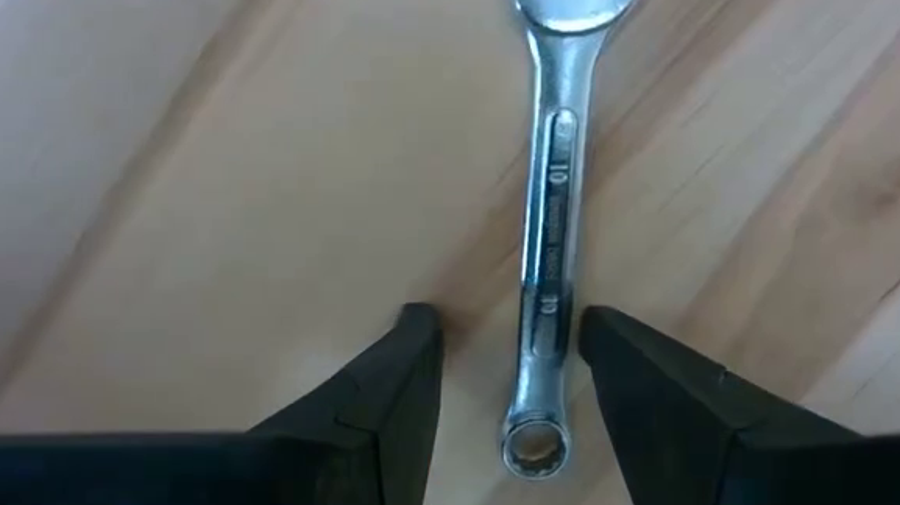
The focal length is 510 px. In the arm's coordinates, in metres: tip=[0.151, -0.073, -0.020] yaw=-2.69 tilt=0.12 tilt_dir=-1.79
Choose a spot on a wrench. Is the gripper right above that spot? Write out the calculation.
Wrench: at (545, 222)
Where the gripper would land: (519, 328)
Offset right in the image: about 0.003 m
Offset up in the image: about 0.026 m
Image right, in the arm's axes = (cos(yaw), sin(yaw)) = (cos(-2.69), sin(-2.69)) = (-0.900, -0.436)
Image up, in the arm's axes = (-sin(yaw), cos(yaw)) = (0.436, -0.900)
Move = offset right * image right + offset up * image up = 0.003 * (-0.900, -0.436) + 0.026 * (0.436, -0.900) = (0.009, -0.025) m
Goal = tip + move = (0.151, -0.073) + (0.009, -0.025) = (0.160, -0.098) m
Length of the move = sqrt(0.009^2 + (-0.025)^2) = 0.027 m
Lined up (within 0.02 m)? 0.027 >= 0.02, so no
